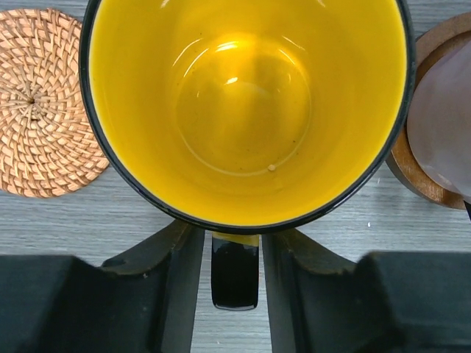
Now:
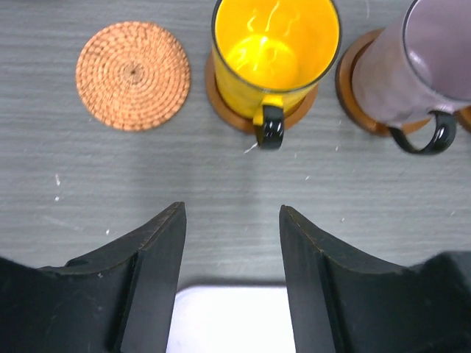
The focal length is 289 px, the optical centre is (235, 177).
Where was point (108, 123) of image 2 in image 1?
[0, 186]
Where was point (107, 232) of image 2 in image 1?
hidden
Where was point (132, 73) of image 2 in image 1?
[30, 103]
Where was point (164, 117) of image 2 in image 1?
[86, 177]
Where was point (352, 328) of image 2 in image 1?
on the gripper
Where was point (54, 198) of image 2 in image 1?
out of view
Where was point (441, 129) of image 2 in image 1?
out of view
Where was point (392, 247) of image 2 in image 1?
out of view
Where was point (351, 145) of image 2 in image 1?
[394, 218]
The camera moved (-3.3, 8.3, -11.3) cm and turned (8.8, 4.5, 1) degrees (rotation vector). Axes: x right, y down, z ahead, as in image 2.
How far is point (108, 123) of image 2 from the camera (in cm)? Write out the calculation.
Match in image 1: (0, 186)
Lens distortion: small
Corrected for the turn = (0, 186) rotated by (-8.8, -4.5, -1) degrees = (-45, 238)
Disparity in x = -45 - 108 = -153 px
Pixels from centre = -45 - 235 = -280 px
Depth = (focal length * move right - pixels from centre * move ahead) / disparity = (289 * (-3.3) - (-280) * (-11.3)) / (-153) = (-953.7 - 3164) / (-153) = -4117.7 / (-153) = 26.9 cm
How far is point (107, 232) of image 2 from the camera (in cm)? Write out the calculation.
Match in image 1: hidden, so can't triangulate
Depth ≈ 26.5 cm
